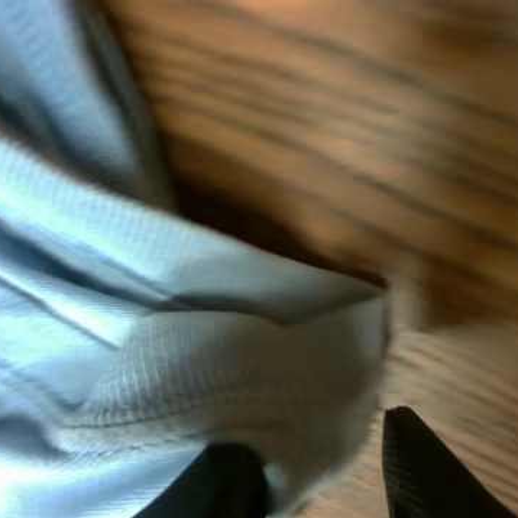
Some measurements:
The gap between the jaw tips and the cloth at (96, 340) is about 2.7 in.
